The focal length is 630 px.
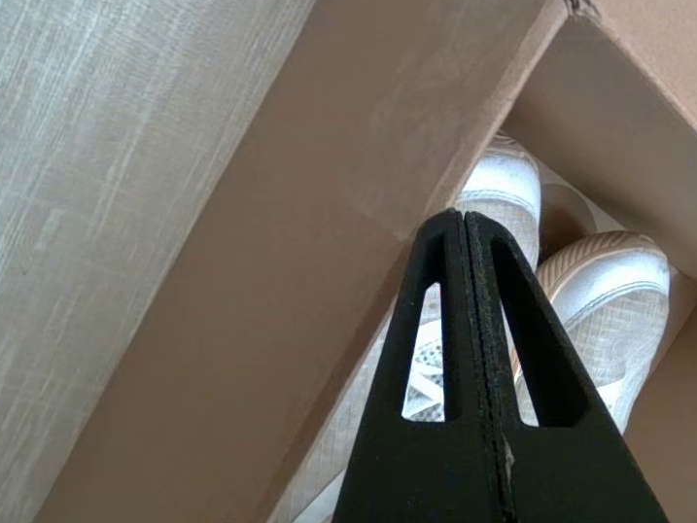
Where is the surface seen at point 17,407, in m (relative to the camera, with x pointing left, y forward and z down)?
(0.114, 0.230, 0.051)

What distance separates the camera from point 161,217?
0.742 feet

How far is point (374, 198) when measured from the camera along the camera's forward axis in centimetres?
16.4

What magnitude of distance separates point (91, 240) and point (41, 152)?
0.106 ft

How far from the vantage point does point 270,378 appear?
6.77 inches

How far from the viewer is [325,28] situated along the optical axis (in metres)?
0.213

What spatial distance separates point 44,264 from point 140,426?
0.061 metres

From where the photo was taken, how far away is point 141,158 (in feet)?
0.713

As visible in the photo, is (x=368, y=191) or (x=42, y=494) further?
(x=42, y=494)

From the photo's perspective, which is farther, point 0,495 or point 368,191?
point 0,495

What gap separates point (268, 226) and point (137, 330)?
0.073m

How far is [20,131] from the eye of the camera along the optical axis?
20.0 cm

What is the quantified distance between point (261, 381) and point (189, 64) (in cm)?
10.9

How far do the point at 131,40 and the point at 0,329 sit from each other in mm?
103

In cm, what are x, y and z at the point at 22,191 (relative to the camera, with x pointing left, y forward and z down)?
(10.1, 20.6, -2.2)

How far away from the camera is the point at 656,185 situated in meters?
0.222

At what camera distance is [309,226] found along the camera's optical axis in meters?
0.184

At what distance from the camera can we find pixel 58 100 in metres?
0.201

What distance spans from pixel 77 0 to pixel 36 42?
0.017m

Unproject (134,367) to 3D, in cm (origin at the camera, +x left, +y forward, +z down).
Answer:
(7.4, 22.9, 3.7)
